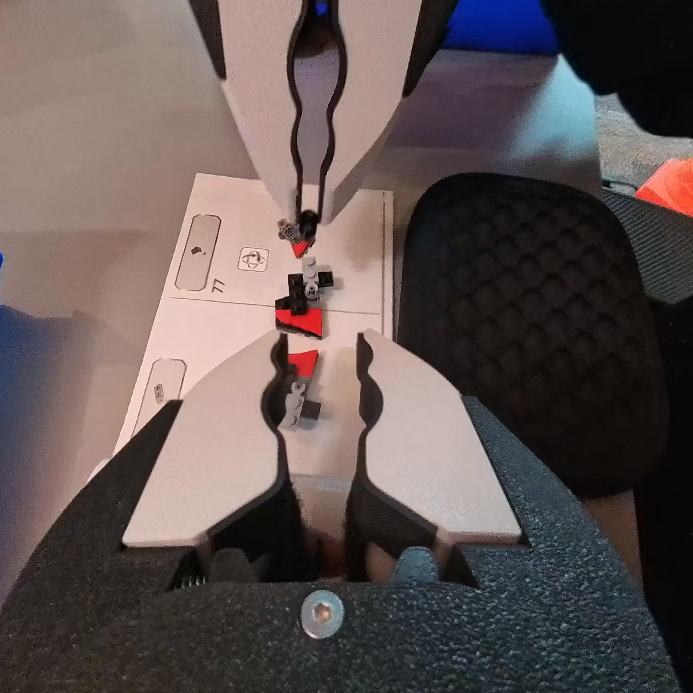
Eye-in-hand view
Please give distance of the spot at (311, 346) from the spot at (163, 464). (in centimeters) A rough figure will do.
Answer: around 12 cm
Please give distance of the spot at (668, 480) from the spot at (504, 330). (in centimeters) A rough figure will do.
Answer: around 10 cm
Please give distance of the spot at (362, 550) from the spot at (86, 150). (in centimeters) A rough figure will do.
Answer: around 29 cm
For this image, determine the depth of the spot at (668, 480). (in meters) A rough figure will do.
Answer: around 0.17 m
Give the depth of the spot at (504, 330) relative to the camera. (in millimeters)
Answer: around 186 mm
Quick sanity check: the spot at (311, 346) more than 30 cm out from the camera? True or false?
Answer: false
